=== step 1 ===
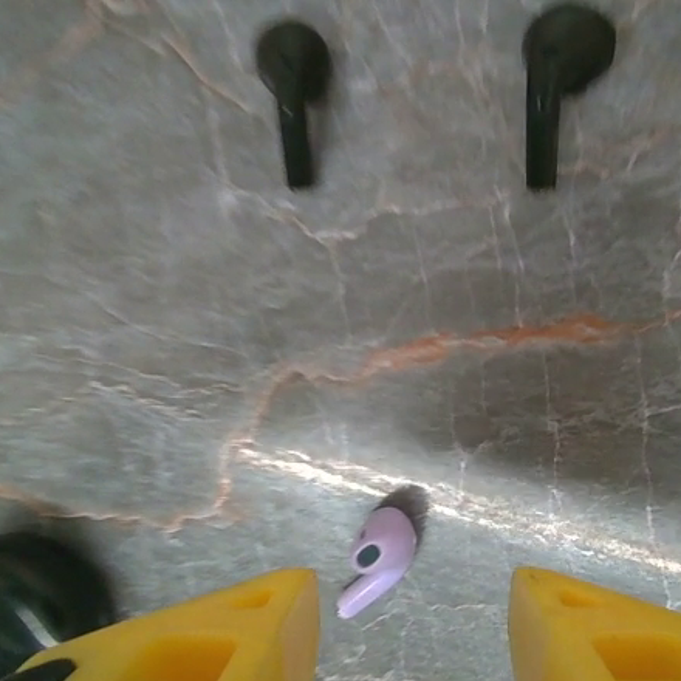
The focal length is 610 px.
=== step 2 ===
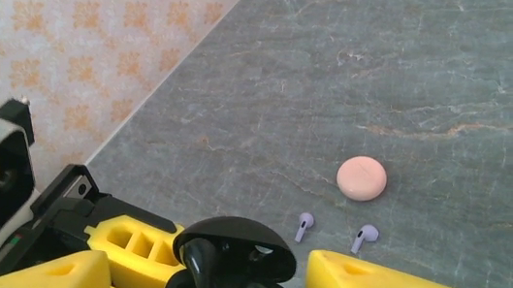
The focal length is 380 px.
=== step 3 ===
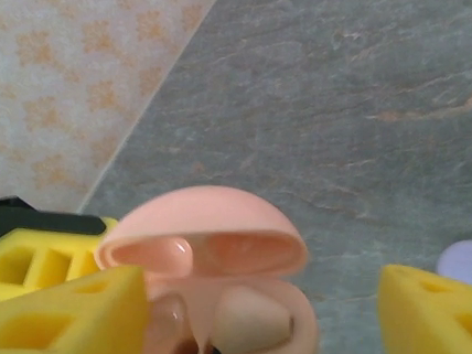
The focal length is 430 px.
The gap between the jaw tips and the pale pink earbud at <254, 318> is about 0.3 inches.
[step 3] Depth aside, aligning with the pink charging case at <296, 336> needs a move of 0.3 inches right and 0.3 inches down.
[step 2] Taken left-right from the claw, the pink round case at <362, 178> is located 6.4 inches right.
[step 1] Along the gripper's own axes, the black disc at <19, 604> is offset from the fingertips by 4.0 inches left, 1.9 inches down and 1.7 inches forward.
